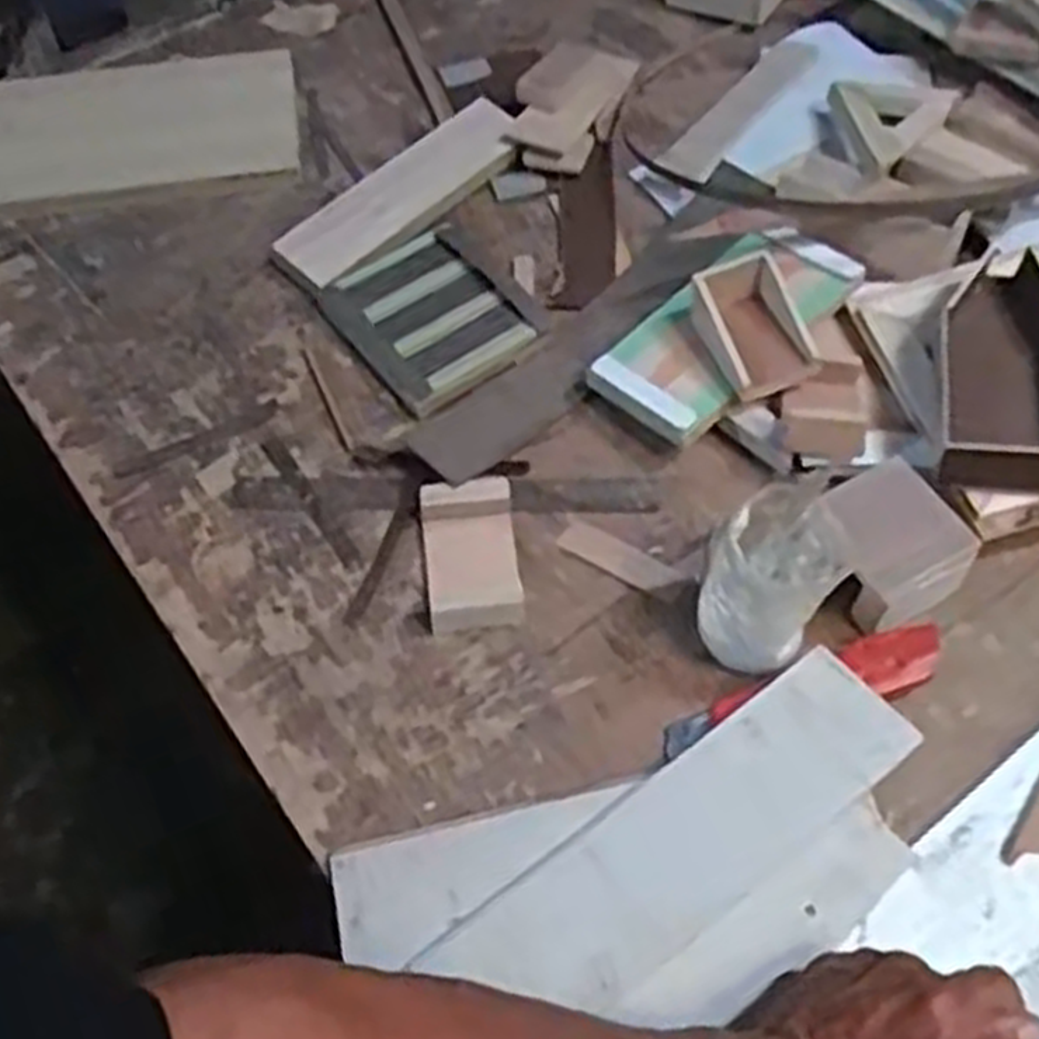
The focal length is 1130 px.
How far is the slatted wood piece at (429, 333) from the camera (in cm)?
74.0
